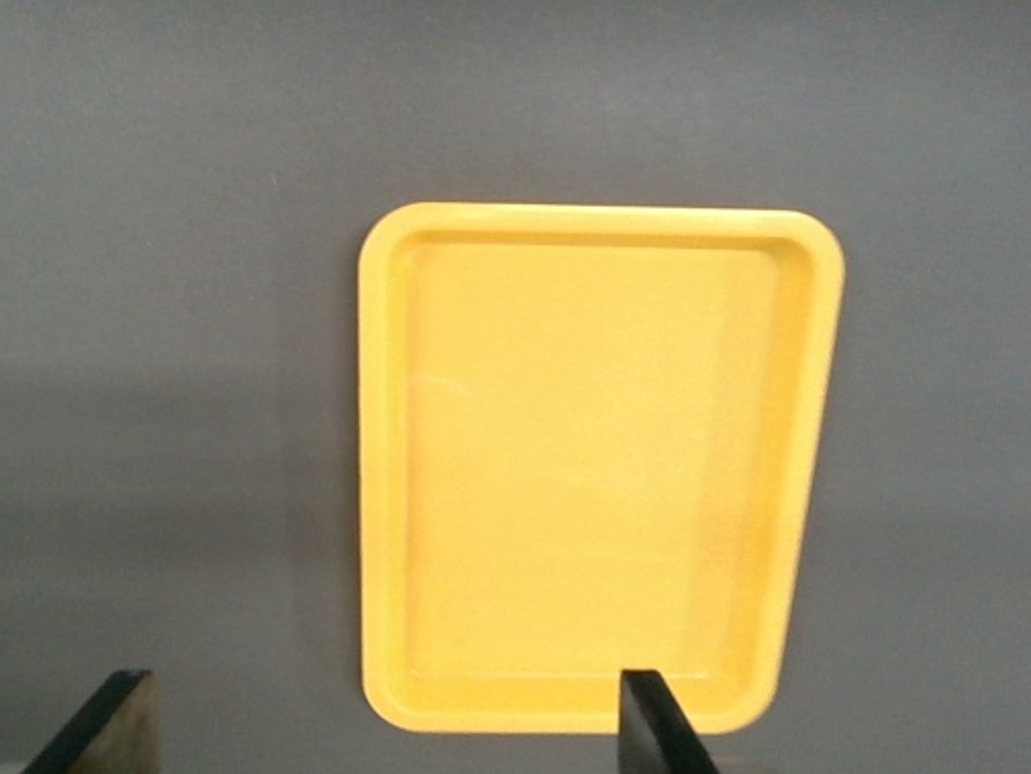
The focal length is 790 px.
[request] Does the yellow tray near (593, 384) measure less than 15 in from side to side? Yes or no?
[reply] yes
